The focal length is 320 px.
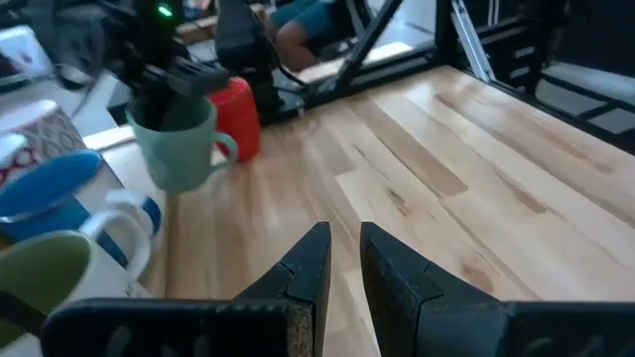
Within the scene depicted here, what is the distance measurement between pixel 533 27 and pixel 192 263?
74.3 cm

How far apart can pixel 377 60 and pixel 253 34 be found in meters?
0.270

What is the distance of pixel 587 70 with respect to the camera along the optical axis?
6.827 ft

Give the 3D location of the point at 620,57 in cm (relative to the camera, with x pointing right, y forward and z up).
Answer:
(178.8, 189.5, 73.9)

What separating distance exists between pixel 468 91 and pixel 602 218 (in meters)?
0.294

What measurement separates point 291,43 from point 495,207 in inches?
65.75

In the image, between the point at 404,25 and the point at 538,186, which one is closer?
the point at 538,186

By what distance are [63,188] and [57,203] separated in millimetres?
69

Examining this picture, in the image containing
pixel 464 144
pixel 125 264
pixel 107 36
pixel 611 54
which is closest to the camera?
pixel 107 36

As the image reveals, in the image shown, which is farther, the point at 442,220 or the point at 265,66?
the point at 265,66

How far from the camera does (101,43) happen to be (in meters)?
0.263

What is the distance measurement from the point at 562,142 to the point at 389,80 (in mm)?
304

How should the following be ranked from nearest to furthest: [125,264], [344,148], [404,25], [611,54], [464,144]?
[125,264] < [464,144] < [344,148] < [611,54] < [404,25]

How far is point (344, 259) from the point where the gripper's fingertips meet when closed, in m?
0.227

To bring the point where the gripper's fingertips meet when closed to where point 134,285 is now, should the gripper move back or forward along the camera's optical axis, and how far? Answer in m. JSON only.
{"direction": "forward", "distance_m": 0.129}

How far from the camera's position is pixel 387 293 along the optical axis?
7.7cm

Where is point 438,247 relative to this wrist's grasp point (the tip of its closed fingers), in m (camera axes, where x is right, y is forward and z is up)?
(0.107, 0.209, -0.047)

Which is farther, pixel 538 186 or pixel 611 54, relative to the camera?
pixel 611 54

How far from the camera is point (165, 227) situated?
354mm

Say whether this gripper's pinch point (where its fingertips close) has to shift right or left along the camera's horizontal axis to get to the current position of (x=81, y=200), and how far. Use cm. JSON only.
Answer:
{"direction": "left", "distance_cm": 19.3}

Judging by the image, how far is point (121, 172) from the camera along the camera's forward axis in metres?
0.452

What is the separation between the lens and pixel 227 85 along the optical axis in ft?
1.058

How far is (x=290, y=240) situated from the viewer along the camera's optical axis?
360 millimetres

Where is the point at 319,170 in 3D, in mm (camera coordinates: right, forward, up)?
(0, 446, 16)

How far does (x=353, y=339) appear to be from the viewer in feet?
0.874

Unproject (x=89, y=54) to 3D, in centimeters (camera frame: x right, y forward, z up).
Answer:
(-19.4, 26.8, 10.8)

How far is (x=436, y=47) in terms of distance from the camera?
1.985 feet
